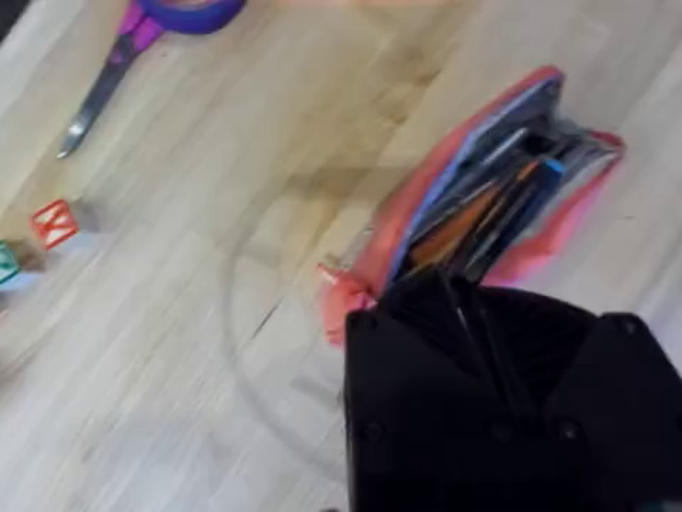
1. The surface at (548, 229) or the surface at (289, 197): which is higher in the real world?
The surface at (548, 229) is higher.
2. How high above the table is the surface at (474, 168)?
It's 1.6 inches up.
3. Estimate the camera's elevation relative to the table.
The camera is at 15.8 inches.
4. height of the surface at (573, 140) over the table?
It's 1.9 inches up.
